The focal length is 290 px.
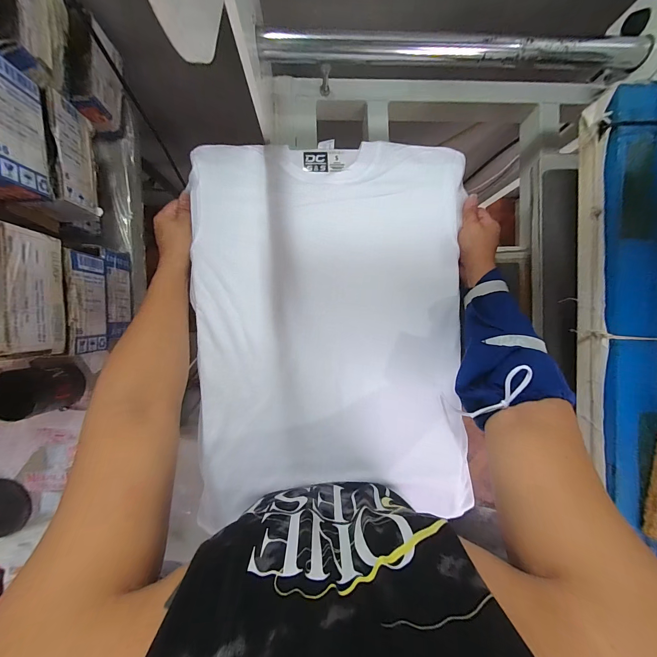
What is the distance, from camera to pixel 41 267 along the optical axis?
0.36 metres

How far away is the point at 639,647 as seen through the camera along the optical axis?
5.86 inches

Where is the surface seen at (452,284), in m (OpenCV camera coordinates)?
(0.192, -0.068, 0.446)

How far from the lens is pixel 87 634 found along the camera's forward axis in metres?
0.16

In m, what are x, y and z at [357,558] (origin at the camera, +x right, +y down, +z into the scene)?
(0.023, 0.183, 0.229)

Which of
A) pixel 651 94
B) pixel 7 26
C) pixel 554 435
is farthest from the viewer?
pixel 7 26

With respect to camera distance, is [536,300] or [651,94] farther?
[536,300]

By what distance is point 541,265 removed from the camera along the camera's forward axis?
0.48 m

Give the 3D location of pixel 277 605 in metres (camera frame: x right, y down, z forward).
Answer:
(-0.032, 0.176, 0.183)

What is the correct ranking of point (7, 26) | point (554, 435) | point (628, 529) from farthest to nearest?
point (7, 26), point (554, 435), point (628, 529)

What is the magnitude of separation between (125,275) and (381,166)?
491mm

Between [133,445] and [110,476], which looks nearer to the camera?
[110,476]

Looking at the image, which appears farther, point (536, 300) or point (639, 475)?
point (536, 300)

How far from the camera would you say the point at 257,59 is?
38.5cm

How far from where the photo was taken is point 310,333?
0.44 m

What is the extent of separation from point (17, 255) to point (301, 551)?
43.1 cm

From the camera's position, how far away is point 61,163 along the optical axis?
0.40 meters

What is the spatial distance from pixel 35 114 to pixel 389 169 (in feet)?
1.57

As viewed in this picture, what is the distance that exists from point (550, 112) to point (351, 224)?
1.651ft

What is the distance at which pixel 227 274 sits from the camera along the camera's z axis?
43.2 cm

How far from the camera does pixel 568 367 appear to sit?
0.43 metres

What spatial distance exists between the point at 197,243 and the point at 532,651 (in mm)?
505

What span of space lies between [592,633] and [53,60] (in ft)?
2.71
